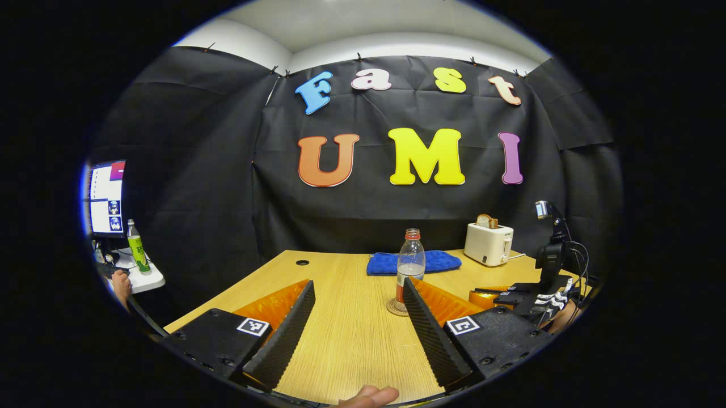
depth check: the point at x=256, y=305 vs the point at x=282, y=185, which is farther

the point at x=282, y=185

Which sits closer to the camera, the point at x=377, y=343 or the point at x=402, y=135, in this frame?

the point at x=377, y=343

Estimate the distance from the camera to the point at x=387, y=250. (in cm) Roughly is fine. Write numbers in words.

seventy-seven centimetres

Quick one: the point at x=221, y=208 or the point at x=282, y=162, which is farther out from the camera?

the point at x=282, y=162

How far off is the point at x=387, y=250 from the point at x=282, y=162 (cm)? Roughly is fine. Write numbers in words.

sixty-seven centimetres

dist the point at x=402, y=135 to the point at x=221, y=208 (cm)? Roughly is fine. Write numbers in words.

eighty-eight centimetres

